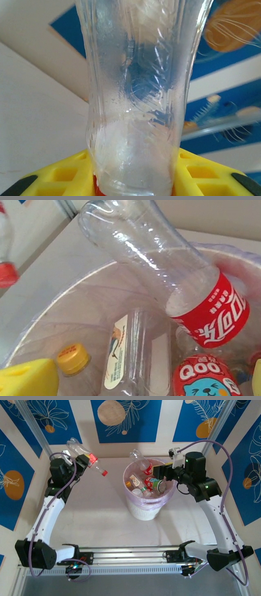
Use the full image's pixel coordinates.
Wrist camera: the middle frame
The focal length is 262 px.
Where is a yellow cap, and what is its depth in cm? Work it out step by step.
Location: (73, 359)
Endpoints: (65, 348), (80, 371)
Size in pixels = √((80 - 65)² + (371 - 348)²) = 27 px
Actual size ≈ 2.8 cm
Depth = focal length · actual size / size in pixels = 262 · 2.8 / 27 = 27.2 cm
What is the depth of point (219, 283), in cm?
21.8
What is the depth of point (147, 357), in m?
0.259
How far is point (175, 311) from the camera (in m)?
0.220
